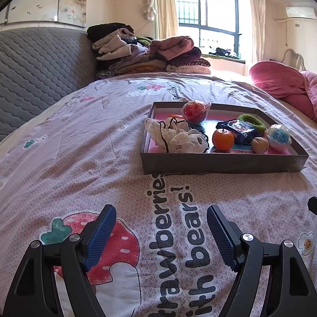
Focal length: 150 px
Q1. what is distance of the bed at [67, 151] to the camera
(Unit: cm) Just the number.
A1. 25.0

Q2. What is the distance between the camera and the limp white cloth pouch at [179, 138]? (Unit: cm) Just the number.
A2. 19.0

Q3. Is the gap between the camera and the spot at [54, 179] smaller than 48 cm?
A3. Yes.

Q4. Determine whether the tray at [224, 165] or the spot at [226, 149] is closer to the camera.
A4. tray at [224, 165]

